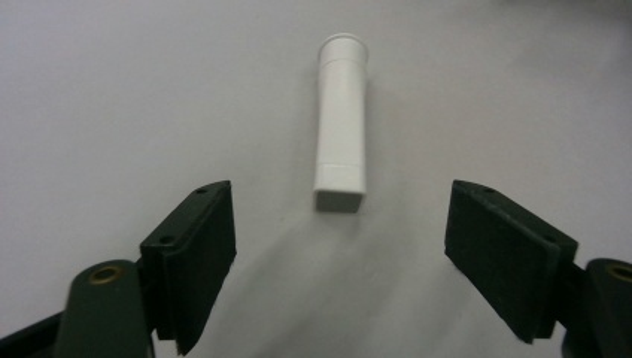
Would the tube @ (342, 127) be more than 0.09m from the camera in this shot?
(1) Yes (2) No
1
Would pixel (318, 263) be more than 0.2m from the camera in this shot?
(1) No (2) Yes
1
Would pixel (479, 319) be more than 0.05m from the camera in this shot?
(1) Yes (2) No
1
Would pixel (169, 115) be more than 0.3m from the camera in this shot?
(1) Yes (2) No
2
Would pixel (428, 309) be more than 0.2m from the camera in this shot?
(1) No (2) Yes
1
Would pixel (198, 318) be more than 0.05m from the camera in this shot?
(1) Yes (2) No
1
